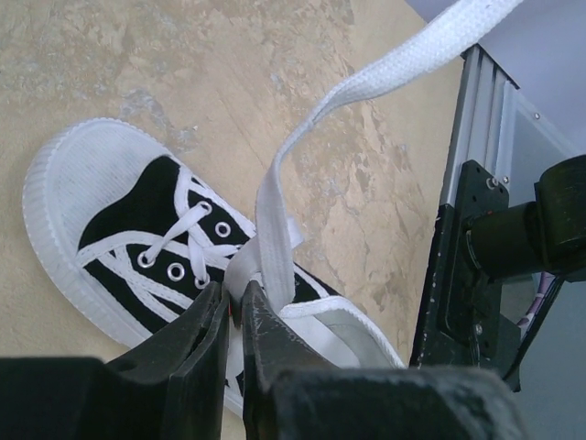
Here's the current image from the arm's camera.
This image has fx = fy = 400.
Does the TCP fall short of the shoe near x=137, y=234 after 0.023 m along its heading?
Yes

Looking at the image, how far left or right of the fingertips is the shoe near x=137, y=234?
0.05 m left

